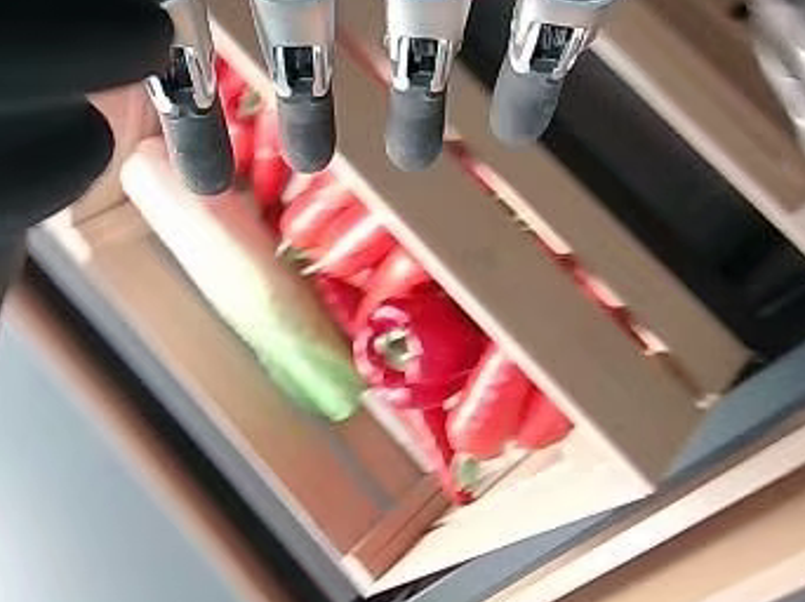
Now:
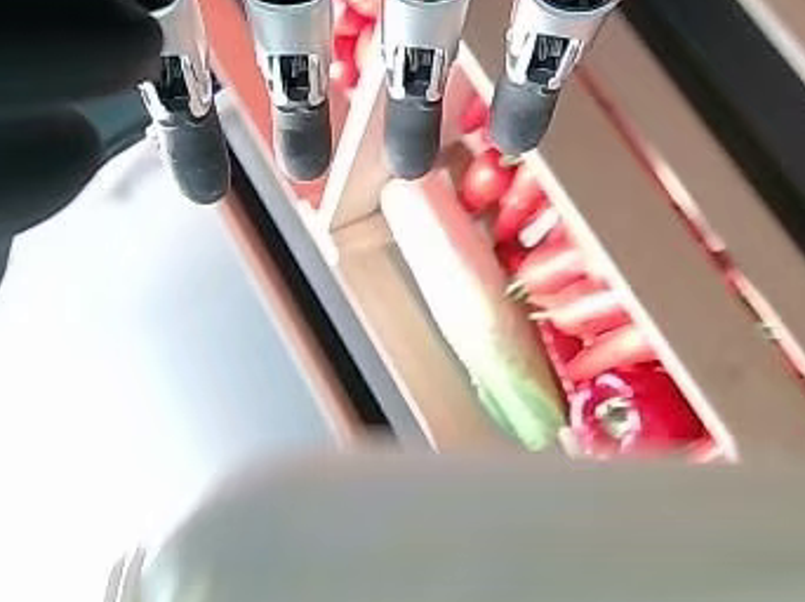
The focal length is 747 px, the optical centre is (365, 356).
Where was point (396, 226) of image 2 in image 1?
[148, 212]
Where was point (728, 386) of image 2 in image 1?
[488, 273]
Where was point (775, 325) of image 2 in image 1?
[529, 217]
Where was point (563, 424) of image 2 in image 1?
[360, 383]
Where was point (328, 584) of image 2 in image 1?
out of view
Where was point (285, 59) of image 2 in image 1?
on the gripper
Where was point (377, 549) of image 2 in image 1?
out of view
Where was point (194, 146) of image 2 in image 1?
on the gripper
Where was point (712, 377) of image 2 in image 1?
[470, 266]
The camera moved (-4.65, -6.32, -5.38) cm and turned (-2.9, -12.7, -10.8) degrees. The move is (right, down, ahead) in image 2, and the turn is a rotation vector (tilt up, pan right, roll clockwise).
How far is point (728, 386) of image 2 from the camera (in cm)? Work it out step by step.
Match in image 1: (488, 273)
Lens distortion: small
With the camera's turn undone = (488, 273) rotated by (2.9, 12.7, 10.8) degrees = (687, 270)
Disparity in y = 270 - 386 = -116 px
Pixels from centre = 270 - 356 = -86 px
Depth = (focal length * move down - pixels from centre * move ahead) / disparity = (747 * (-6.32) - (-86) * (-5.38)) / (-116) = (-4721.04 - 462.68) / (-116) = -5183.72 / (-116) = 44.7 cm
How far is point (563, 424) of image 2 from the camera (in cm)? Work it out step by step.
Match in image 1: (360, 383)
Lens distortion: small
With the camera's turn undone = (360, 383) rotated by (2.9, 12.7, 10.8) degrees = (526, 360)
Disparity in y = 360 - 424 = -64 px
Pixels from centre = 360 - 356 = 4 px
Depth = (focal length * move down - pixels from centre * move ahead) / disparity = (747 * (-6.32) - 4 * (-5.38)) / (-64) = (-4721.04 - (-21.52)) / (-64) = -4699.52 / (-64) = 73.4 cm
